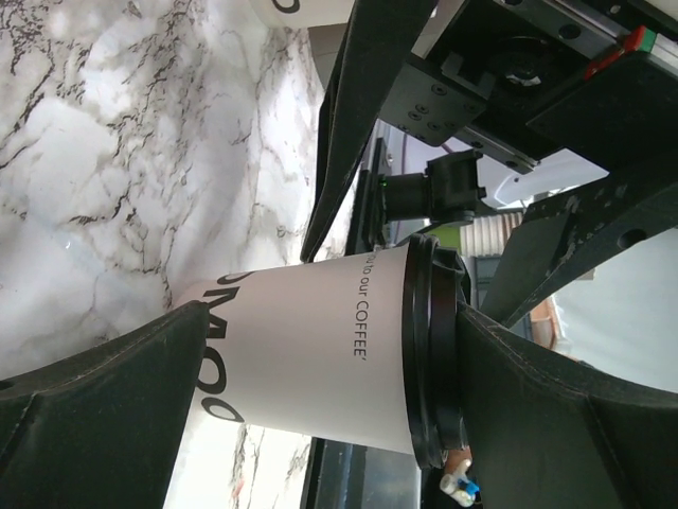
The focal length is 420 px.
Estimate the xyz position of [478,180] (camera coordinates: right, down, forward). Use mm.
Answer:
(159, -92, 484)

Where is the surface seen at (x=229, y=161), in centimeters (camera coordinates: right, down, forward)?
(-6.2, -5.4, 22.9)

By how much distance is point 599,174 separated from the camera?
0.410m

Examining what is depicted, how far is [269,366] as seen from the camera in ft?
0.492

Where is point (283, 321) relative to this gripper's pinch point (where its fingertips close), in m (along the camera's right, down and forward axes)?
(-0.015, 0.004, 0.002)

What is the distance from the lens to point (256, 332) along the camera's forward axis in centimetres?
15.4

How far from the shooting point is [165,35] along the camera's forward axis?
184mm

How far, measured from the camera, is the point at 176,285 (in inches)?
7.20

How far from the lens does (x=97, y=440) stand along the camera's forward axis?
0.275 ft

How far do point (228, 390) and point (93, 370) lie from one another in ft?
0.260

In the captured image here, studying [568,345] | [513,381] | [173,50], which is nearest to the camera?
[513,381]

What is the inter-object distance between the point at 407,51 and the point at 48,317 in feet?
0.446

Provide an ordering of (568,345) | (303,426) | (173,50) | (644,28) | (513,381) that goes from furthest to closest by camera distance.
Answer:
(568,345) > (173,50) > (303,426) > (644,28) > (513,381)

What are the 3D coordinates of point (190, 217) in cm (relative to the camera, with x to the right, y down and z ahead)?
(-7.1, -1.9, 19.4)

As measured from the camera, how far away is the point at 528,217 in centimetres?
20.4

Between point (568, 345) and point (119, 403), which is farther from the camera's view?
point (568, 345)

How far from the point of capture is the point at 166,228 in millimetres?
179

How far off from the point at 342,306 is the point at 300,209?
0.189 metres

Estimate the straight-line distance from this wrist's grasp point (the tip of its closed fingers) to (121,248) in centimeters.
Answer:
8.0

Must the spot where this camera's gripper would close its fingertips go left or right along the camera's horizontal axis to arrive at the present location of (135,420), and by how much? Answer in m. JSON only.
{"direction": "left", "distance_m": 0.043}

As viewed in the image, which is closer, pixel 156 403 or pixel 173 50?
pixel 156 403

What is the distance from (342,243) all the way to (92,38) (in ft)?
0.963

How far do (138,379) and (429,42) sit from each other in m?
0.153

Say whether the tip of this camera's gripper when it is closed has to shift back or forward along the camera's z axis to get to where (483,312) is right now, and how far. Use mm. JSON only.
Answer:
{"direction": "forward", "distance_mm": 50}

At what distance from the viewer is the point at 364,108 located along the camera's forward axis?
0.140 meters

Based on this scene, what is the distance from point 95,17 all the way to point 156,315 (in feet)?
0.372
